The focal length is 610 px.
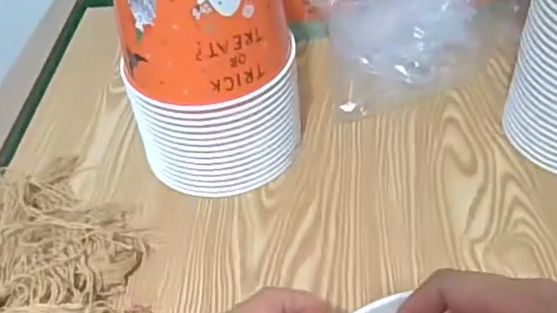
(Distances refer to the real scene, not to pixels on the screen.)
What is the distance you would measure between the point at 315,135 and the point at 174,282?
227 mm

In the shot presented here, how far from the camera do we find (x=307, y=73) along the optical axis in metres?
0.743

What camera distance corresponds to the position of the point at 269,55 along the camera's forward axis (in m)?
0.536

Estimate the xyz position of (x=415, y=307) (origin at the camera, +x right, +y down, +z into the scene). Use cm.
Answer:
(6.7, 7.4, 29.7)

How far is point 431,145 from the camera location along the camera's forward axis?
0.642 metres

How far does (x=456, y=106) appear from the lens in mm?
682

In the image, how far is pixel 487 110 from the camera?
676mm

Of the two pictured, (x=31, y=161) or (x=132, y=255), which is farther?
(x=31, y=161)

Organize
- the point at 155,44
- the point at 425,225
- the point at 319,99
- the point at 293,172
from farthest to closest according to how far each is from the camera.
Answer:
the point at 319,99 > the point at 293,172 > the point at 425,225 > the point at 155,44

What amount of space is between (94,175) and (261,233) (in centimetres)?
19.9

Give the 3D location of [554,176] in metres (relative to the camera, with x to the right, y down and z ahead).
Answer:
(0.269, 0.020, 0.601)

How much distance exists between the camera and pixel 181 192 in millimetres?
602

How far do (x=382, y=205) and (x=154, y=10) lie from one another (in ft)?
0.894

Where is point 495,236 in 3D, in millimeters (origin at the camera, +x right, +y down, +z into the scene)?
(194, 72, 547)

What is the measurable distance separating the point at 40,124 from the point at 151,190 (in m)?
0.192

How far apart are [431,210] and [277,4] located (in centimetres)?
23.5

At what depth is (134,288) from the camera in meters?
0.527

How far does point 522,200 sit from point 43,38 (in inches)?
25.70

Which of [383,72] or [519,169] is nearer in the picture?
[519,169]

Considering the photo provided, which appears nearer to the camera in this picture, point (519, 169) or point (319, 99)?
point (519, 169)

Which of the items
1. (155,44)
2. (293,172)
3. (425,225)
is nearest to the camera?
(155,44)

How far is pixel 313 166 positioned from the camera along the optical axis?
24.60 inches

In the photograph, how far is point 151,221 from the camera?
581 mm
